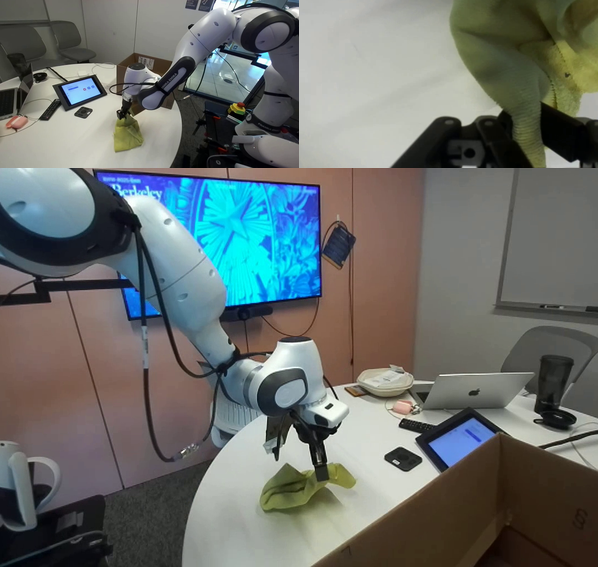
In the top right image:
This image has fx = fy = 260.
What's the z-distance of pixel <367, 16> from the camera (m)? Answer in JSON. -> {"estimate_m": 0.223}
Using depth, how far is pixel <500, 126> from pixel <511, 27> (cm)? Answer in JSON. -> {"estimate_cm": 8.4}
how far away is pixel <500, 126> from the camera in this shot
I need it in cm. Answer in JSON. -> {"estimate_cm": 12.2}
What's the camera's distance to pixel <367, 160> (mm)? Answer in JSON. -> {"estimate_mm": 308}
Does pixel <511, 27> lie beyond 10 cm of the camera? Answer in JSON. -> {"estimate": true}
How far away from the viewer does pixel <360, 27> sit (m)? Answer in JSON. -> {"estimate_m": 0.228}
